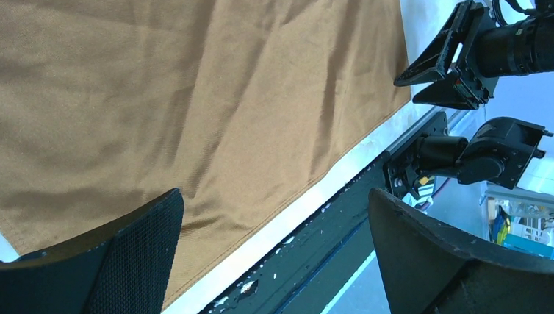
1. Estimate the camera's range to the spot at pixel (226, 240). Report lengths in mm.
290
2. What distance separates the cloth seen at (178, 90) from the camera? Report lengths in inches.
9.6
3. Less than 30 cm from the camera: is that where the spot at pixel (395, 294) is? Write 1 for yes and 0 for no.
1
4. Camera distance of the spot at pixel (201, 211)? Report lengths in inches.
10.6
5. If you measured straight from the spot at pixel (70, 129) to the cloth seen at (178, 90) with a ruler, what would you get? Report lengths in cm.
7.9
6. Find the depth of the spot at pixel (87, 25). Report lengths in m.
0.200
